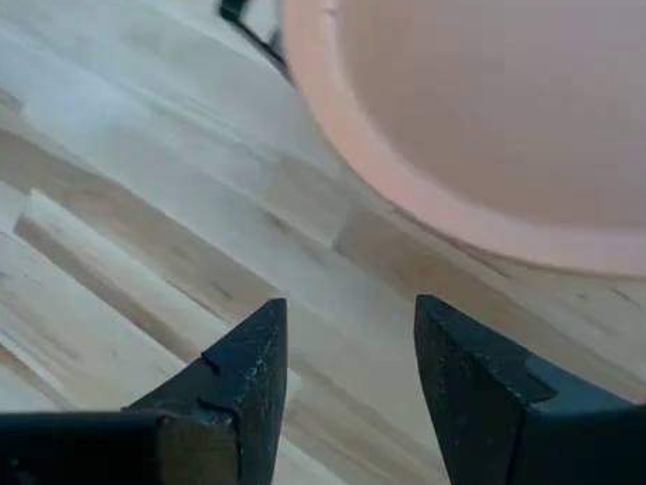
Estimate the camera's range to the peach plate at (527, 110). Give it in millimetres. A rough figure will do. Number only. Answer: 142
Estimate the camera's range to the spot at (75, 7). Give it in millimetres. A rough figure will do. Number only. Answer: 377
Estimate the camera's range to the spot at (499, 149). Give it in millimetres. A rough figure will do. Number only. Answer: 141
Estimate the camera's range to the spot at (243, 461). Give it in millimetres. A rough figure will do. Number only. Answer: 63
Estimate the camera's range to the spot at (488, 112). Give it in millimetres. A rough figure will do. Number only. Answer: 144
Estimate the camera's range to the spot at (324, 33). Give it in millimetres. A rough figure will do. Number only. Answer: 151
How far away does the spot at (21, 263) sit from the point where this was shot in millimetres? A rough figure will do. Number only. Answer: 385
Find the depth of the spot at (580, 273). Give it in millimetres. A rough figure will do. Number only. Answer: 130
